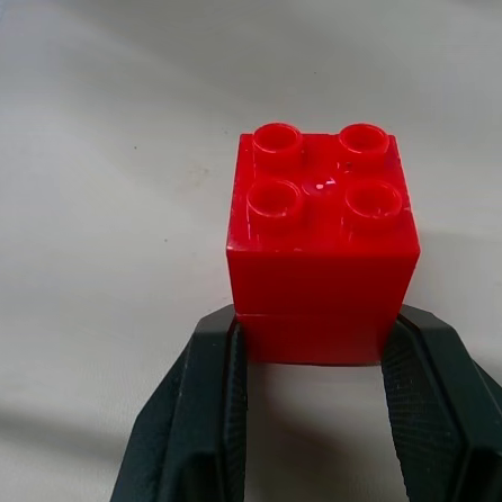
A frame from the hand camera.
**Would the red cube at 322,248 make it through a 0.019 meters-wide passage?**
No.

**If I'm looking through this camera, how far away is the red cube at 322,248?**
Approximately 7.1 centimeters.

